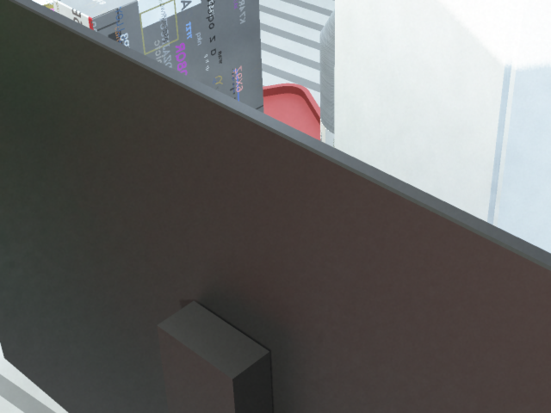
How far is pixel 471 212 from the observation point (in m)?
0.541

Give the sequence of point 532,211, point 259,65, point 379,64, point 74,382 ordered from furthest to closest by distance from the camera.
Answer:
point 259,65, point 74,382, point 379,64, point 532,211

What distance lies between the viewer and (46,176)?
0.599 meters

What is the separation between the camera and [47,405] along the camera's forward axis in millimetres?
859

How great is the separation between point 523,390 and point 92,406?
397 millimetres

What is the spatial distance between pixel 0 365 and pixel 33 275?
0.248m

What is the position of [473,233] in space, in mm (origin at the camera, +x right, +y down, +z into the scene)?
(70, 10, 369)

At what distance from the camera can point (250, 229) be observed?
471mm

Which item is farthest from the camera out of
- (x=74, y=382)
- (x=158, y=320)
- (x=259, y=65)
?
(x=259, y=65)

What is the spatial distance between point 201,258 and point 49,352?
253 mm

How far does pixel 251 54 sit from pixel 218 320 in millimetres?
454

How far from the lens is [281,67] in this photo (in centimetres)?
130.7

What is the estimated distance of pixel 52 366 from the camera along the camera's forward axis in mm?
734

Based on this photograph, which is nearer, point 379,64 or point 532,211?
point 532,211

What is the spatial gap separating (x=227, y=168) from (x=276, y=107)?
77.0 cm

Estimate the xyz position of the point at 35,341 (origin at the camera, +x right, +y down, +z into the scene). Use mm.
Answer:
(-169, 95, 734)

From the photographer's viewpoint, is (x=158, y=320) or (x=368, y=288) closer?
(x=368, y=288)

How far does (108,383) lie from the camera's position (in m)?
0.674

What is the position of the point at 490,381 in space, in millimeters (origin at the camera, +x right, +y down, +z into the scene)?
(82, 67, 399)

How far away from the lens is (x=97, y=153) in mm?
542

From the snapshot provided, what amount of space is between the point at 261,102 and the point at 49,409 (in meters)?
0.336

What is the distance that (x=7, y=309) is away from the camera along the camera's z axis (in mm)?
746

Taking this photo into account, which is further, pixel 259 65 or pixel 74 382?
pixel 259 65
